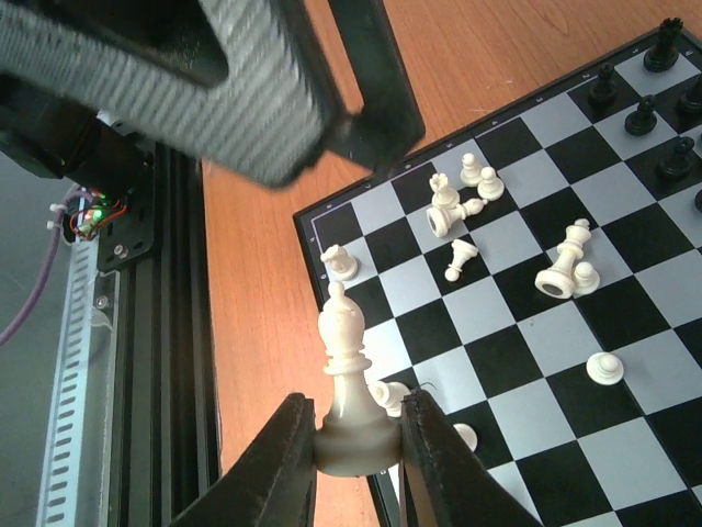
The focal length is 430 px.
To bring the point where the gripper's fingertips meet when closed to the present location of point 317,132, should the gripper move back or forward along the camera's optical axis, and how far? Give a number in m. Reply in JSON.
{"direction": "back", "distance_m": 0.040}

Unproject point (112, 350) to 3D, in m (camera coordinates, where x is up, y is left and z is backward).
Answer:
(-0.076, 0.206, -0.368)

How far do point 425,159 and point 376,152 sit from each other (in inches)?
8.38

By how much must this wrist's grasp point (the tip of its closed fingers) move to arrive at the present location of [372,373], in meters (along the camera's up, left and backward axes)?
(-0.032, -0.011, -0.162)

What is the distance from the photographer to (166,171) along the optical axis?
1.405 ft

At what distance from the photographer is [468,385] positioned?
9.21 inches

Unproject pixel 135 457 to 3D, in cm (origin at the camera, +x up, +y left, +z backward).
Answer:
(-14.6, 16.2, -31.9)

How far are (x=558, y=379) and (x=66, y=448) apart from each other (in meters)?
0.375

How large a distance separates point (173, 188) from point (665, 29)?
399mm

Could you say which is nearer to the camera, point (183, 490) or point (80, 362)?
point (183, 490)

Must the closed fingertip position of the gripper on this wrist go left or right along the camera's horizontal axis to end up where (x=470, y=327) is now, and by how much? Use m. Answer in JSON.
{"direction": "right", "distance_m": 0.067}

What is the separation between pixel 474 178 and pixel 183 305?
255 mm

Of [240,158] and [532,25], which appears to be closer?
[240,158]

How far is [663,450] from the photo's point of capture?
0.633 feet

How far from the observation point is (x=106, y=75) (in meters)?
0.061

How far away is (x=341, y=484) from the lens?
256mm

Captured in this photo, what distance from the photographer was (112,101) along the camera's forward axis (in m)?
0.062

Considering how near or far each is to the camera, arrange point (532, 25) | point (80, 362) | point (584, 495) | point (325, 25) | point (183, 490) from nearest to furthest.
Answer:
1. point (584, 495)
2. point (183, 490)
3. point (532, 25)
4. point (80, 362)
5. point (325, 25)

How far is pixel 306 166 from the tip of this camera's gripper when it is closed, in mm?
60

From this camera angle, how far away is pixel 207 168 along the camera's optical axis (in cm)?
40.9

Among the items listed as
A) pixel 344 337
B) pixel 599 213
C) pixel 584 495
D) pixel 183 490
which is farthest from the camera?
pixel 183 490

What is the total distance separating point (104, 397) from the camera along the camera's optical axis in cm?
35.2

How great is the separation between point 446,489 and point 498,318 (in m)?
0.199

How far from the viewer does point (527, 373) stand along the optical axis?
225 millimetres

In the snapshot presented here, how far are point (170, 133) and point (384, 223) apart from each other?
0.777 feet

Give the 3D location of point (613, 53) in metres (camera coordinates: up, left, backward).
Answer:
(0.136, -0.170, -0.276)

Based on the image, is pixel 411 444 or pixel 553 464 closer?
pixel 411 444
